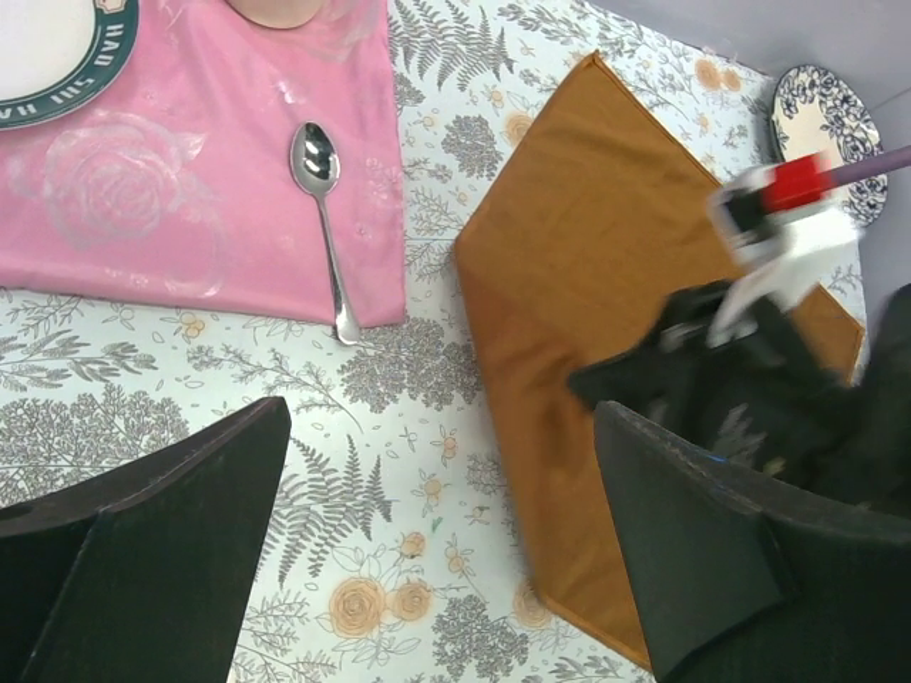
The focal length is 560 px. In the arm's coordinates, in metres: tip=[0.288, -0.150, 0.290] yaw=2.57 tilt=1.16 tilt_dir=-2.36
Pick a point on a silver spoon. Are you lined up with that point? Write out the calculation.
Silver spoon: at (315, 157)
Where the gripper would land, going straight down: (274, 454)
Error right in the picture ≈ 0.009 m
Error up in the picture ≈ 0.215 m
Picture right, in the arm's axes = (cos(yaw), sin(yaw)) = (cos(2.57), sin(2.57)) = (-0.841, 0.541)
Picture up, in the arm's axes = (-sin(yaw), cos(yaw)) = (-0.541, -0.841)
Move = error right * picture right + error up * picture up = 0.009 * (-0.841, 0.541) + 0.215 * (-0.541, -0.841) = (-0.124, -0.176) m
New position = tip + move = (0.288, -0.150) + (-0.124, -0.176) = (0.164, -0.326) m
Distance to move = sqrt((-0.124)^2 + (-0.176)^2) = 0.215 m
Lined up (within 0.02 m)? 0.215 >= 0.02, so no
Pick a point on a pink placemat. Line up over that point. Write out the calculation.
Pink placemat: at (157, 195)
Where the gripper would land, going straight down: (274, 454)
Error right in the picture ≈ -0.092 m
Error up in the picture ≈ 0.170 m
Picture right, in the arm's axes = (cos(yaw), sin(yaw)) = (cos(2.57), sin(2.57)) = (-0.841, 0.541)
Picture up, in the arm's axes = (-sin(yaw), cos(yaw)) = (-0.541, -0.841)
Move = error right * picture right + error up * picture up = -0.092 * (-0.841, 0.541) + 0.170 * (-0.541, -0.841) = (-0.015, -0.193) m
New position = tip + move = (0.288, -0.150) + (-0.015, -0.193) = (0.273, -0.343) m
Distance to move = sqrt((-0.015)^2 + (-0.193)^2) = 0.194 m
Already lined up (within 0.02 m)? 0.194 >= 0.02, so no
